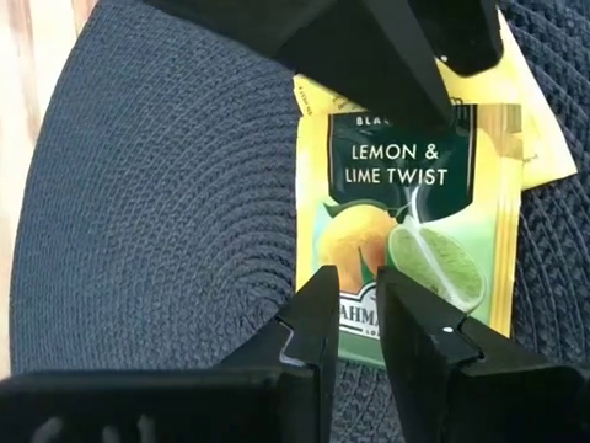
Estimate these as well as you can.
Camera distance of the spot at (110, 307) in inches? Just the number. 7.8
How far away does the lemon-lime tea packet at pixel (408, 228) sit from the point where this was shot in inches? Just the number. 4.0
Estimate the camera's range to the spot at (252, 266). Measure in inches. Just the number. 5.9
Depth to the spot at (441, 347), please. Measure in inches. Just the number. 2.5
